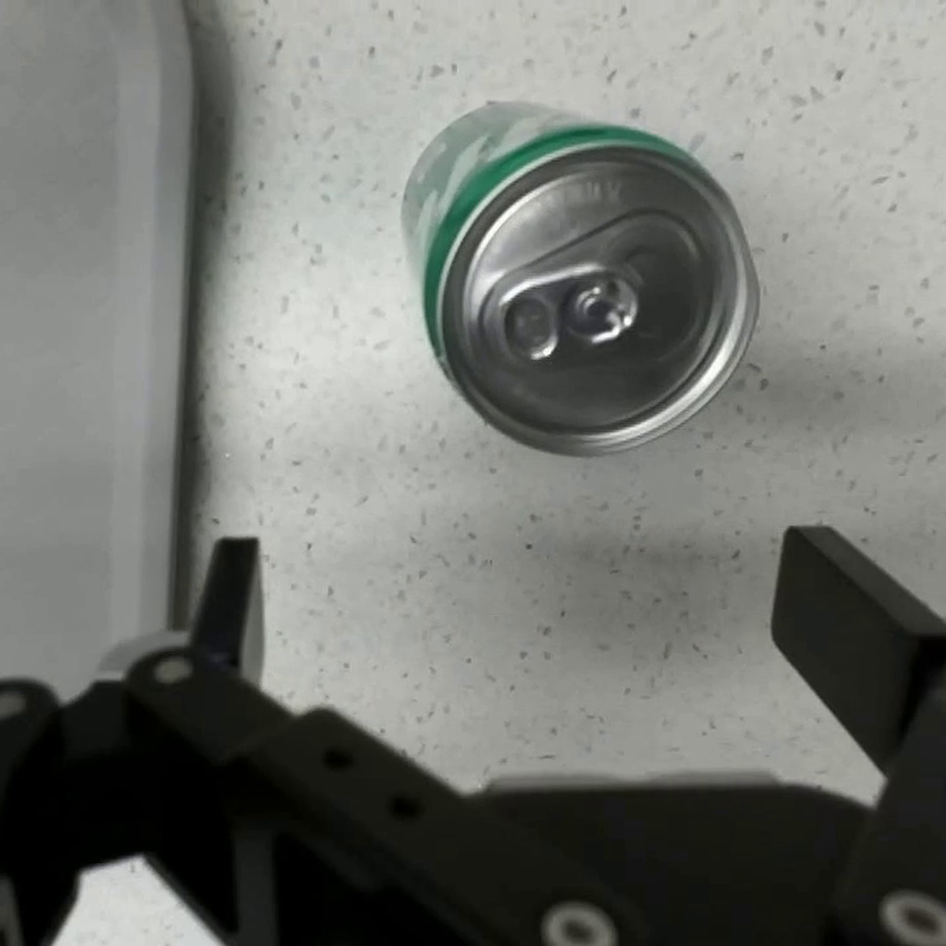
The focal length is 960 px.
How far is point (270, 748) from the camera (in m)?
0.092
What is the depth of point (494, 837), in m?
0.078
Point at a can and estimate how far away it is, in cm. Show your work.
Position in the image: (578, 251)
Opposite edges: (424, 308), (742, 232)
Span in pixels = sqrt((742 - 424)^2 + (308 - 232)^2) = 327 px
Actual span ≈ 5.4 cm
Distance from the camera = focal length * actual span / span in pixels = 960 * 5.4 / 327 = 15.9 cm
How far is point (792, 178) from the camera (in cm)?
25.8
